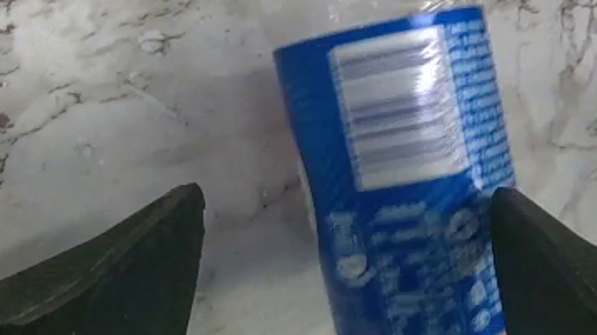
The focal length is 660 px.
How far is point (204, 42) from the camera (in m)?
0.193
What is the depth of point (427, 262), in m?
0.146
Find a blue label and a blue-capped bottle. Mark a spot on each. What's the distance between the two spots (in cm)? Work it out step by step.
Blue label: pixel (394, 102), depth: about 14.4 cm
Blue-capped bottle: pixel (394, 69), depth: about 14.3 cm
Difference across the image: about 0.7 cm
Depth difference = 14.4 - 14.3 = 0.1 cm
Total distance = sqrt(difference across the image^2 + depth difference^2) = sqrt(0.7^2 + 0.1^2) = 0.7 cm
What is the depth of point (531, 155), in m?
0.291
